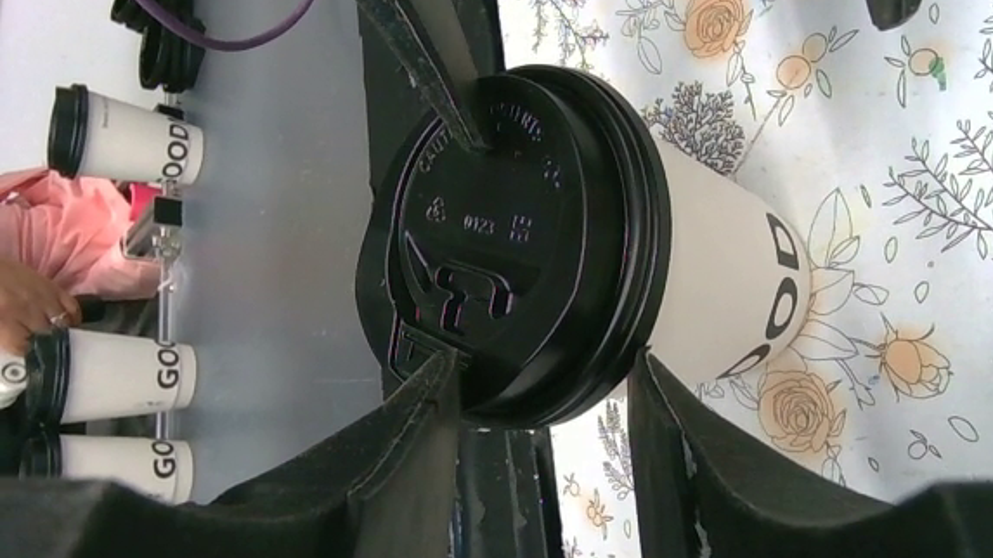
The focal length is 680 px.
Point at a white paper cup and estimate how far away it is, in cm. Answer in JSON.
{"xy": [106, 137], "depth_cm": 61.9}
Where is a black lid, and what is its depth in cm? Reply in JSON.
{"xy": [71, 99], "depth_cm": 61.1}
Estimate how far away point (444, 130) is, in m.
0.169
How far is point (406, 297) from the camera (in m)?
0.167
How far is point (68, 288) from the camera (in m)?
0.841
